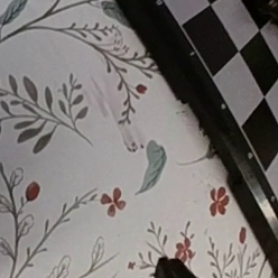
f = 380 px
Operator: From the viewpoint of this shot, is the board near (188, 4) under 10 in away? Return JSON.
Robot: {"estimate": true}
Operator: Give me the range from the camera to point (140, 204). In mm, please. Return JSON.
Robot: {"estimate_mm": 181}
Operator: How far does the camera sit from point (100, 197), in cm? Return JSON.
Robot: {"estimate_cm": 16.9}
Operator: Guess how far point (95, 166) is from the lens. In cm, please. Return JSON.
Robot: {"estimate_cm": 17.0}
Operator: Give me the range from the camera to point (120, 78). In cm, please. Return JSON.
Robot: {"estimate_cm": 18.4}
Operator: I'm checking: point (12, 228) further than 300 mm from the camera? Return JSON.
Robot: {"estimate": false}
